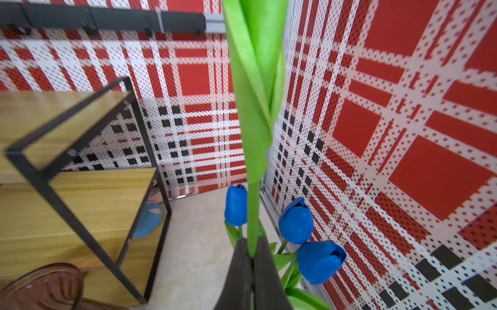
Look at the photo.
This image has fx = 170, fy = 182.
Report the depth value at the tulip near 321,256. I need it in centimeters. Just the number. 15.4
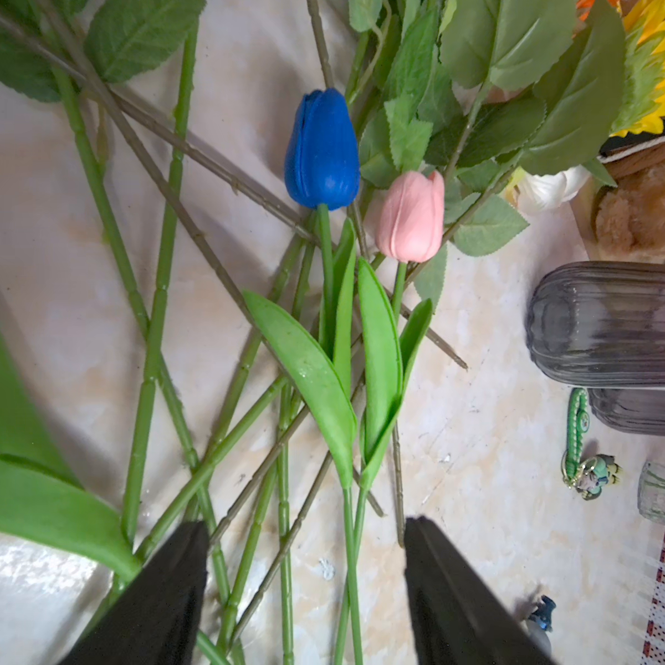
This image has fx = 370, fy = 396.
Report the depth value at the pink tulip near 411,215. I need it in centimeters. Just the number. 18.2
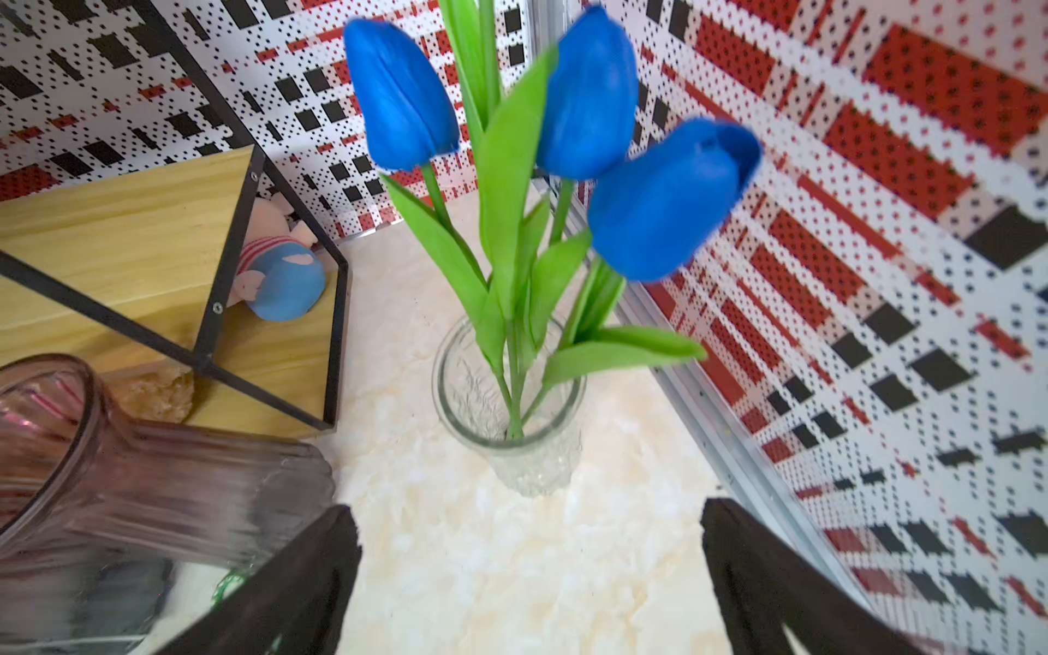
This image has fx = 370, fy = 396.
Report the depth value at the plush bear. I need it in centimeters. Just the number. 39.2
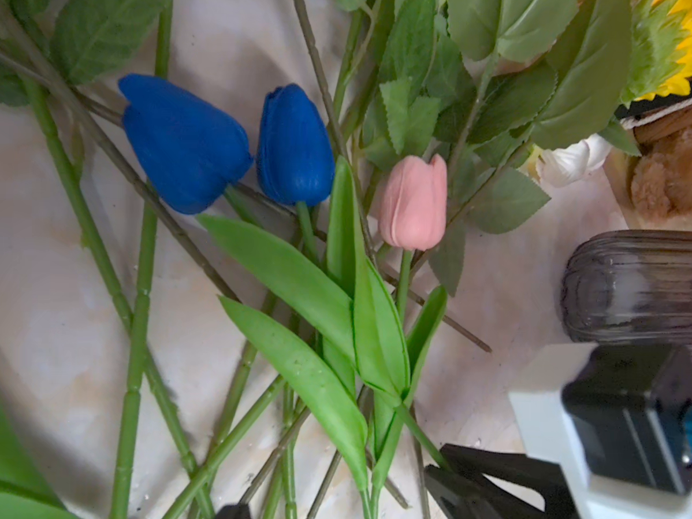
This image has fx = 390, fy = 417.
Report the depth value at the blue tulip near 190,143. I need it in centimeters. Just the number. 12.7
